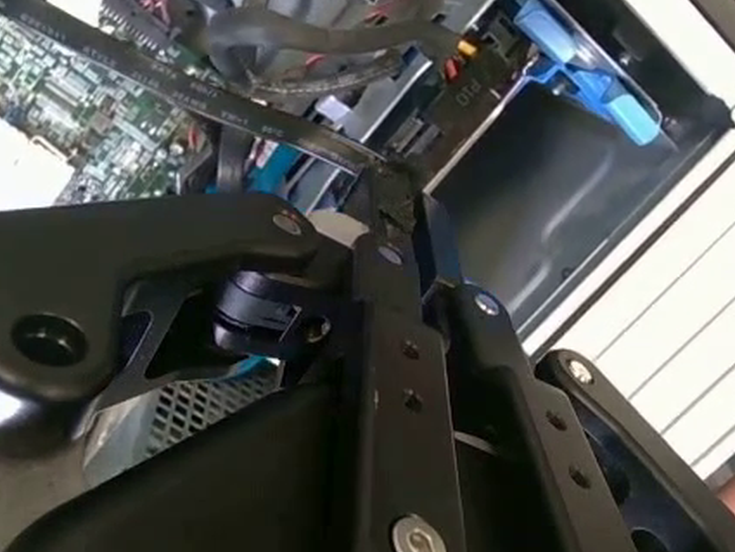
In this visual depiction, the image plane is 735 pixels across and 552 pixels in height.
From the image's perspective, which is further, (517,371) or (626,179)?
(626,179)

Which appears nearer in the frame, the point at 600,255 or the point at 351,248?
the point at 351,248

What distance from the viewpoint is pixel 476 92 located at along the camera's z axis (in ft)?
0.544

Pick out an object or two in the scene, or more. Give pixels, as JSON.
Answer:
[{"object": "flat black wire", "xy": [239, 113]}]

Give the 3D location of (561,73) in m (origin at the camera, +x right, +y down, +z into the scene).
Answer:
(0.058, -0.060, 0.200)

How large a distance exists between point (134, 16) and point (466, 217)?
0.157 metres

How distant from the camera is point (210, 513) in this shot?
0.067 metres

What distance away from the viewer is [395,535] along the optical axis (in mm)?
65

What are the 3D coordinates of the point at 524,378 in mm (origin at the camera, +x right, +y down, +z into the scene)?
(23, 15, 101)

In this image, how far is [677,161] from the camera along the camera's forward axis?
183mm

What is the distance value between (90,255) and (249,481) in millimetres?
33

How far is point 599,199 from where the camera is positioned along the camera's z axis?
0.209m

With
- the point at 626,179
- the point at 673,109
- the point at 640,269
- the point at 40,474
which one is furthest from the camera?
the point at 640,269

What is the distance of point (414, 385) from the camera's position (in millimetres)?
87

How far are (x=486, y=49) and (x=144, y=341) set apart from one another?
11.2 centimetres

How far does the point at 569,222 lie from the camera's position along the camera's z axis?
0.215 meters

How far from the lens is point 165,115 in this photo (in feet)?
0.969

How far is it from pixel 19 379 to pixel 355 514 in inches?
1.32
